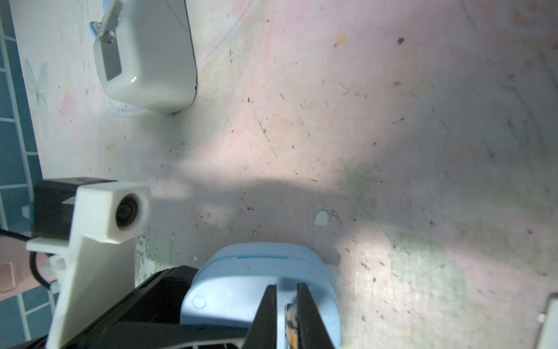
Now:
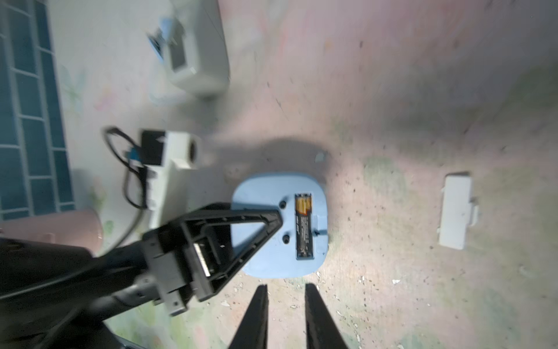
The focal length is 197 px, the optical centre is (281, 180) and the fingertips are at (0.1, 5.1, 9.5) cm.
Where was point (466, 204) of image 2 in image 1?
out of view
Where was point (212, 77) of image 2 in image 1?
[167, 87]
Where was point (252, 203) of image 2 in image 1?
[214, 316]
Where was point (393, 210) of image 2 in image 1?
[440, 326]
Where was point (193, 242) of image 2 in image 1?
out of view
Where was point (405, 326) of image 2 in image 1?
out of view
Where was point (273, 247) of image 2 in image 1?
out of view
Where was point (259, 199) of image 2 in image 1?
[224, 308]
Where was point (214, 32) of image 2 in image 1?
[169, 16]
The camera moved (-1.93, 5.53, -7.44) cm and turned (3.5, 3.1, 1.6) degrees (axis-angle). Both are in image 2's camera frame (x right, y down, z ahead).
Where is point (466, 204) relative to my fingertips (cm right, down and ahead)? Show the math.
Same point in image 1: out of view, so can't triangulate
Estimated depth ≈ 16.4 cm
Right of the camera ≈ 15.4 cm
Down from the camera ≈ 1.8 cm
From the fingertips = (right, down, depth) − fingertips = (15.4, 1.8, 16.4) − (0.1, 5.1, 9.5) = (15.3, -3.3, 6.9) cm
Between the fingers? no
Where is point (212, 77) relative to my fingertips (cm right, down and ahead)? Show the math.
Same point in image 1: (167, 87)
Lens distortion: small
Corrected for the turn = (167, 87) rotated by (-3.5, -3.1, -1.6) degrees = (153, 102)
Parallax in x = 153 − 212 = -59 px
Pixels from centre = 153 − 281 = -128 px
Depth = (focal length × move right − pixels from centre × move ahead) ÷ parallax = (197 × (-1.93) − (-128) × (-7.44)) ÷ (-59) = (-380.21 − 952.32) ÷ (-59) = -1332.53 ÷ (-59) = 22.6 cm
Right of the camera ≈ -7.9 cm
Down from the camera ≈ -11.0 cm
From the fingertips = (right, down, depth) − fingertips = (-7.9, -11.0, 22.6) − (0.1, 5.1, 9.5) = (-8.0, -16.1, 13.1) cm
Between the fingers? no
